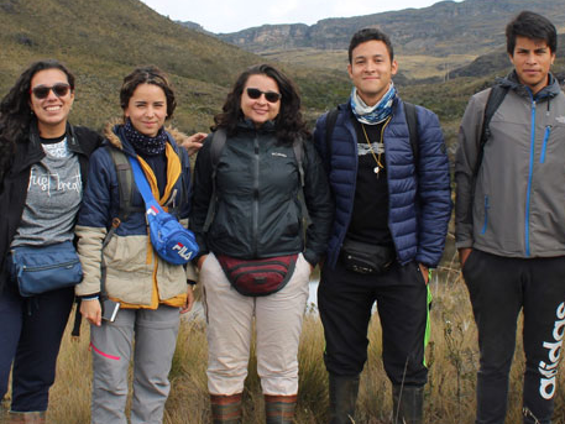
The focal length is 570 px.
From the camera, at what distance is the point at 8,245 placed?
2707mm

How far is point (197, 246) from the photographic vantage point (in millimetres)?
2874

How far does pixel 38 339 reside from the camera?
2.88 metres

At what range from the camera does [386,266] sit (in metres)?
2.88

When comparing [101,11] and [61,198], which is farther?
[101,11]

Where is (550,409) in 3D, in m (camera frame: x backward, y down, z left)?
(-2.82, 1.02, -1.38)

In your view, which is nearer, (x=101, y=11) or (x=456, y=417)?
(x=456, y=417)

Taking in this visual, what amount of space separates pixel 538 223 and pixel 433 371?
1611mm

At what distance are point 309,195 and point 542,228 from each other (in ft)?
3.91

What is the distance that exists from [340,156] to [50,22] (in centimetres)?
5803

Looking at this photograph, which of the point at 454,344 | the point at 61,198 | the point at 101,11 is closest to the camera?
the point at 61,198

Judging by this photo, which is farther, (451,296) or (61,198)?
(451,296)

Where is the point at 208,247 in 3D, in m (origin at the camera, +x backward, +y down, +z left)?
(-3.06, 0.19, 0.38)

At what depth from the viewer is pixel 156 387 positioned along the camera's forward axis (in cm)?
295

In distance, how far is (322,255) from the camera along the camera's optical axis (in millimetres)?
3072

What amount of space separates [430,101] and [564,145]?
178ft

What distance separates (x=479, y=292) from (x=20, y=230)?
221cm

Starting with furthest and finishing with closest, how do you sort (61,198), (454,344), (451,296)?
1. (451,296)
2. (454,344)
3. (61,198)

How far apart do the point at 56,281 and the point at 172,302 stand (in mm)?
535

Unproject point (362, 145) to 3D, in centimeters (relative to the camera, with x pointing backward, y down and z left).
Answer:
(-293, -35, -42)

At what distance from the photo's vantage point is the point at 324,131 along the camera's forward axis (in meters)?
3.13

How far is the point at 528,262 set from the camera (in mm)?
2716

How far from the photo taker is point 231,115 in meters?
3.02
